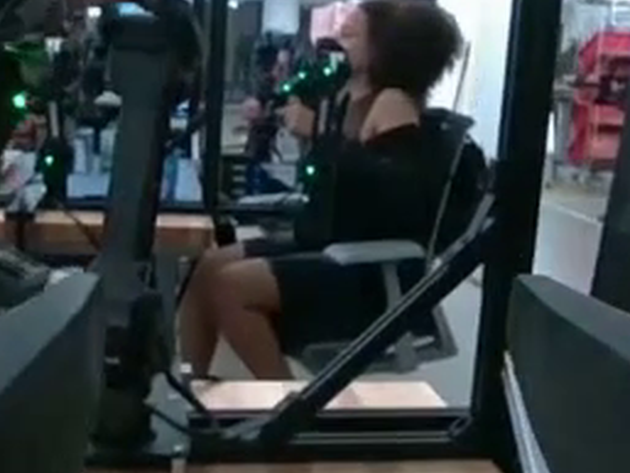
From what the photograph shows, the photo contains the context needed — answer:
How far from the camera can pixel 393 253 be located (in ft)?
6.84

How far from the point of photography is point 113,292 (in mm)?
706

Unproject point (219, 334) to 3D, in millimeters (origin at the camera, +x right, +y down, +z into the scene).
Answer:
(-262, 260, 2144)

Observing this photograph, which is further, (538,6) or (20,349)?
(538,6)

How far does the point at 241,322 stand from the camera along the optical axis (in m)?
2.10

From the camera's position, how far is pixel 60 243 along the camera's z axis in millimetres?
1721

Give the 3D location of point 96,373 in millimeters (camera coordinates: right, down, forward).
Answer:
(-28, 17, 100)

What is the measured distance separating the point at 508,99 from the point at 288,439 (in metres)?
0.39

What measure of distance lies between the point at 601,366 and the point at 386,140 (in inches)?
80.07

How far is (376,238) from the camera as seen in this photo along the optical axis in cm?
217.0

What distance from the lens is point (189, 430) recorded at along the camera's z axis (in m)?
0.76

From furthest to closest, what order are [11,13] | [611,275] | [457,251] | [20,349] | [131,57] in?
[611,275]
[457,251]
[131,57]
[11,13]
[20,349]

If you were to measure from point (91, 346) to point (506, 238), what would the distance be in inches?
27.70

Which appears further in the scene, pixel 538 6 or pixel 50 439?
pixel 538 6

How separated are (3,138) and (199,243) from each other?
128.5 cm

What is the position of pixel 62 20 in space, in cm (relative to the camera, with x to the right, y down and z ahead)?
(-16.7, -14.2, 50.3)

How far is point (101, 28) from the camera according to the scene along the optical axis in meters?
0.66

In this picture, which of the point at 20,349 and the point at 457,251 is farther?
the point at 457,251

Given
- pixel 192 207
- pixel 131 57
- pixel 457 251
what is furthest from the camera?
pixel 192 207

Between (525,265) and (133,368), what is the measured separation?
38.0 centimetres

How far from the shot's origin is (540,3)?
2.370 feet

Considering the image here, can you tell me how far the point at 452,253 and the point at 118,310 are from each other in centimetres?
31.9

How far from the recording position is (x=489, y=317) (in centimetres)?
79.1
